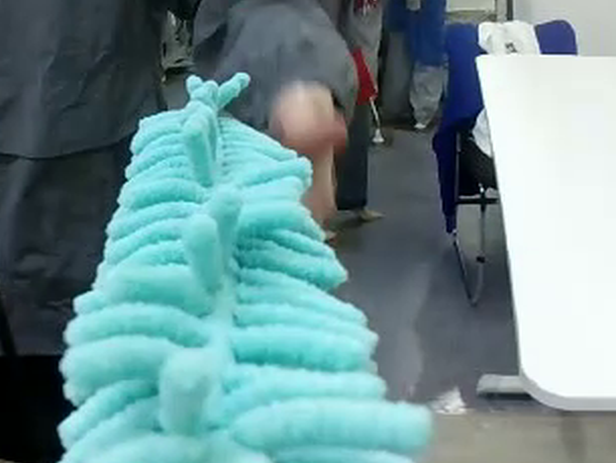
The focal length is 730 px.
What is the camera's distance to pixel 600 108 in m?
1.200

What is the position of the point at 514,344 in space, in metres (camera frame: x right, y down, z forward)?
(0.608, 0.328, 2.062)

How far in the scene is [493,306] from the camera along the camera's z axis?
87.75 inches

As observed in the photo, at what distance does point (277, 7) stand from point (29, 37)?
0.663 feet

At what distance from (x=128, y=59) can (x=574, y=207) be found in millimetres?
572

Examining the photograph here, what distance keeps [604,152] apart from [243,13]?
685 mm

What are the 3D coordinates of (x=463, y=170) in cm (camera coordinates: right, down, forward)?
(53.2, -20.1, 243.4)

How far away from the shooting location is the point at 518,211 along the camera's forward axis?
0.866 metres

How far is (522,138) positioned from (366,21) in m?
2.012

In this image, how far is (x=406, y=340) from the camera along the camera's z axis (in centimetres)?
207.9

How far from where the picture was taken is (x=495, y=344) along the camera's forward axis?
2.053 meters

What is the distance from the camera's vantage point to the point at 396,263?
2.462m

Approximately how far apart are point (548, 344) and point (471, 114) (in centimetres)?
170.3

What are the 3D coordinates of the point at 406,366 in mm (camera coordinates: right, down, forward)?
(278, 370, 1975)

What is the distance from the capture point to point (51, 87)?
55.1 centimetres

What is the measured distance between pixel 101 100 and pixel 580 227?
0.561 metres

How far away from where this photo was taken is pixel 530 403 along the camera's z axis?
1.833 meters

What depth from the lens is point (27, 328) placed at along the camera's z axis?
64.1cm
